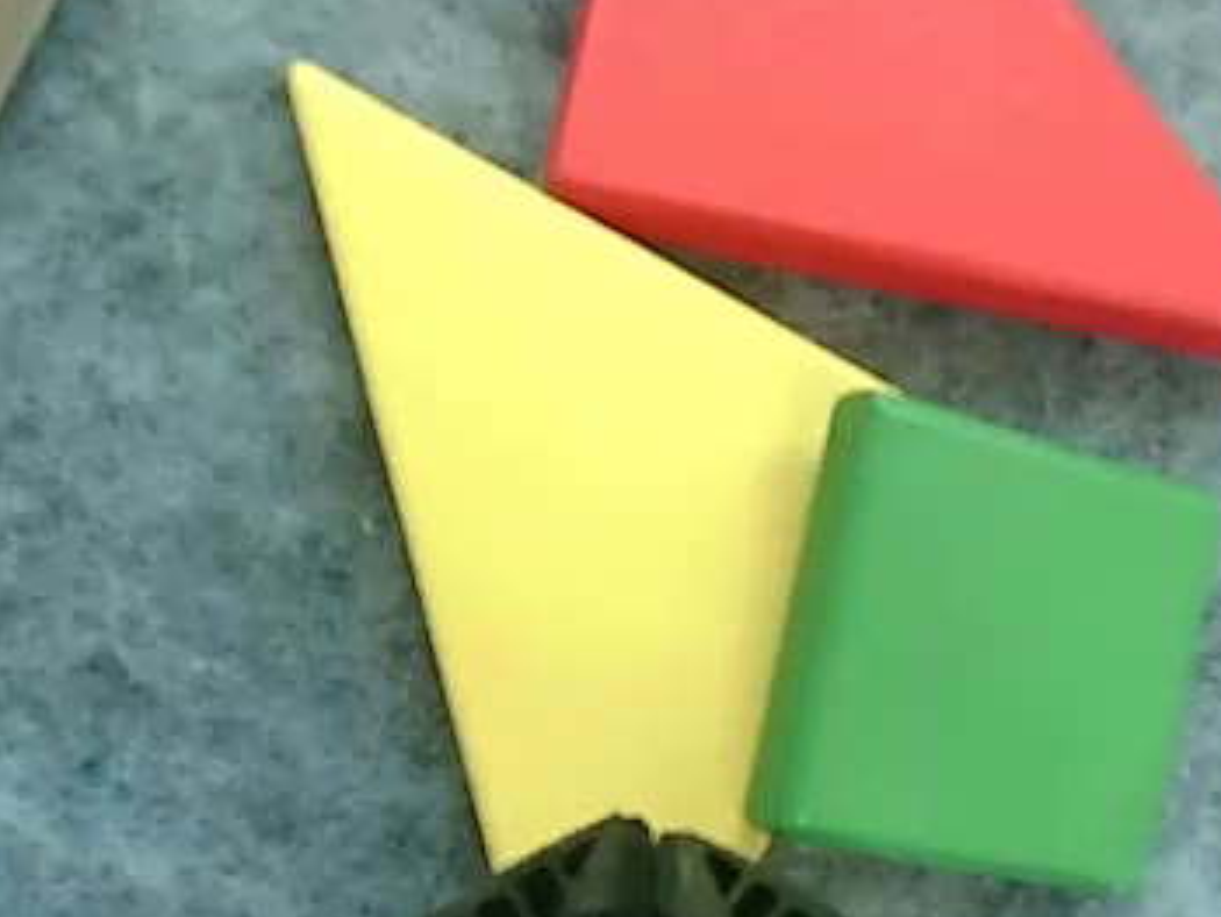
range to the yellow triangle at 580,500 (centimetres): 12.8
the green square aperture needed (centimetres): 3.3
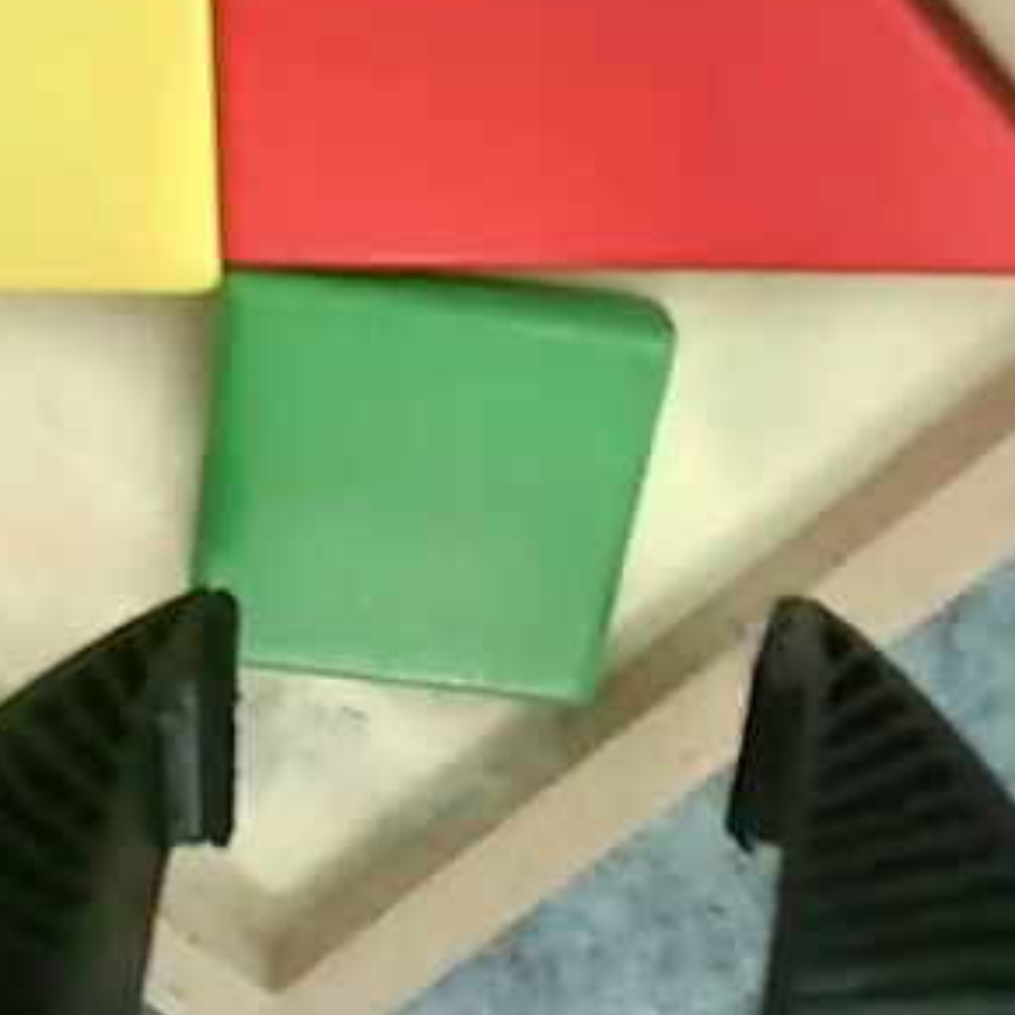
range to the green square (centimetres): 12.6
